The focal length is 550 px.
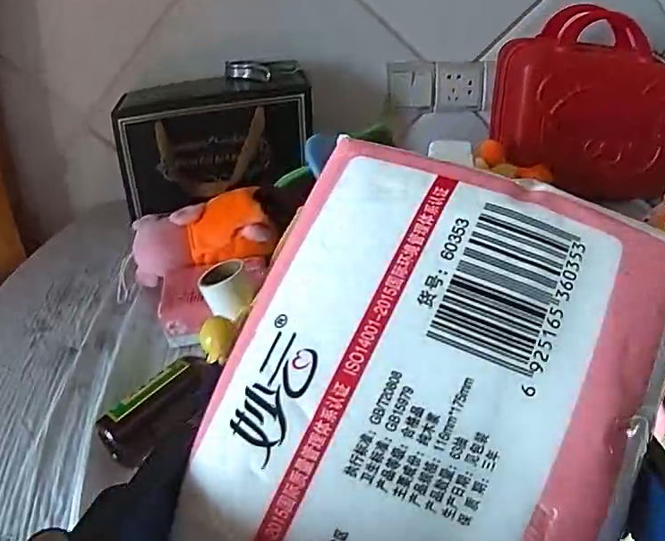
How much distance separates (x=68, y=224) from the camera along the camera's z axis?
0.864 m

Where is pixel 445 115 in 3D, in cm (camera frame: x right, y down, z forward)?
(18.1, -25.6, 86.5)

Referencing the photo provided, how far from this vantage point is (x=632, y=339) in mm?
83

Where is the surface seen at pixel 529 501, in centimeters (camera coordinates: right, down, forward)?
(3.0, 3.6, 7.7)

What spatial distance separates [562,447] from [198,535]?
6.4cm

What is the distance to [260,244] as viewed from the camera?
57.5 centimetres

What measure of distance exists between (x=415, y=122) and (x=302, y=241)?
0.809 meters

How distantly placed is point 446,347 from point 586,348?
0.024 meters

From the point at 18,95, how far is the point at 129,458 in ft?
2.045

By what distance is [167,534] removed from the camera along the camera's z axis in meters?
0.089

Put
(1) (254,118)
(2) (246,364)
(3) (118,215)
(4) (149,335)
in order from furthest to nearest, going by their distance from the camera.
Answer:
(3) (118,215) → (1) (254,118) → (4) (149,335) → (2) (246,364)

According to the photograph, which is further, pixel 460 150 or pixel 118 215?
pixel 118 215

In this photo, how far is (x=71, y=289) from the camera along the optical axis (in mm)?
653

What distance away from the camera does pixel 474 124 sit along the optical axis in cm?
88.1

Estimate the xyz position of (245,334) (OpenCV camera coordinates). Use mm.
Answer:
(-16, 12, 100)

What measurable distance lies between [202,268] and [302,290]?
1.651 feet

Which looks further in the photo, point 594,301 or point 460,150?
point 460,150

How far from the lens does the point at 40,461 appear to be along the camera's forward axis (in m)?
0.432

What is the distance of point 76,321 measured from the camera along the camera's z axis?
60.0 cm

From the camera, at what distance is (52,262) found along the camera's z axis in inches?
27.89

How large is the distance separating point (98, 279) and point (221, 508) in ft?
2.126

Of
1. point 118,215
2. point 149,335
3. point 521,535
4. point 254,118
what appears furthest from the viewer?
point 118,215

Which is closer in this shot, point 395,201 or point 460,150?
point 395,201
